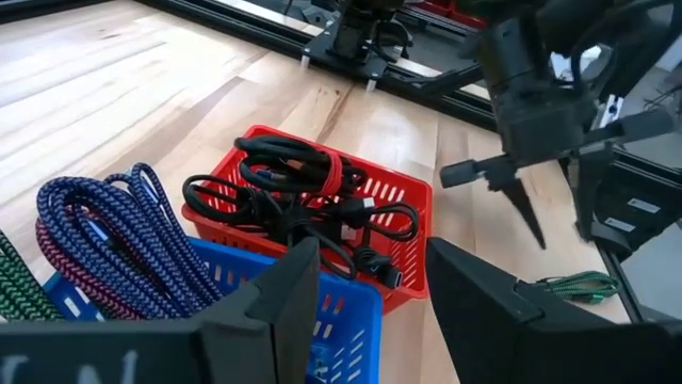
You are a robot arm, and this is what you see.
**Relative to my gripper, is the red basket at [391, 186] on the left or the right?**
Right

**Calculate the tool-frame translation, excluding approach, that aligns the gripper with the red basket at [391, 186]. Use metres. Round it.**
0.03 metres right / 0.03 metres down

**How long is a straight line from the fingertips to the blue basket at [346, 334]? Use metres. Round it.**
Around 0.11 metres

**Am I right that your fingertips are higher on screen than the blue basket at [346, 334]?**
Yes

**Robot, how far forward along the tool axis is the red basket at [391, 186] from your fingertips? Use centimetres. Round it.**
Around 17 centimetres

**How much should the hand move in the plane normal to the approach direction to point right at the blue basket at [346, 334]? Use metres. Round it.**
0.01 metres left / 0.09 metres down

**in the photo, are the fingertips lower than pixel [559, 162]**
Yes

